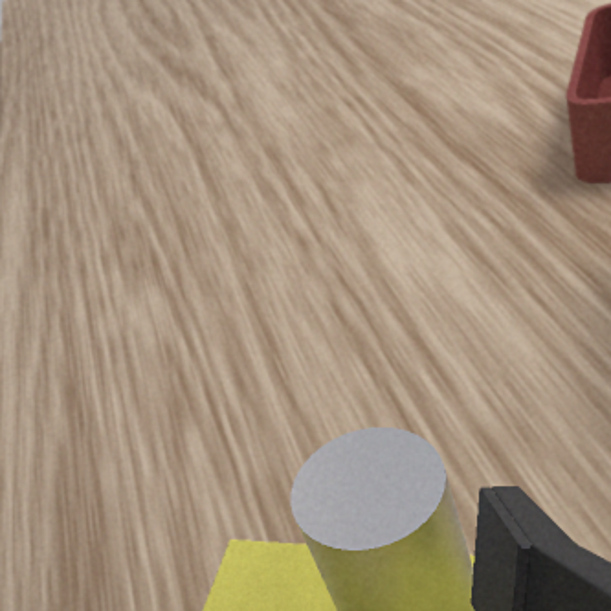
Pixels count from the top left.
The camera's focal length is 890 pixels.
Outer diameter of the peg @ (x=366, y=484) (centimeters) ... 3
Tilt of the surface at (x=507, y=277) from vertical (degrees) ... 90
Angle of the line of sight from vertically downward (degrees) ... 55
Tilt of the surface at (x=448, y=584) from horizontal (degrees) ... 90
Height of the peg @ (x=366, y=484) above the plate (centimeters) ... 5
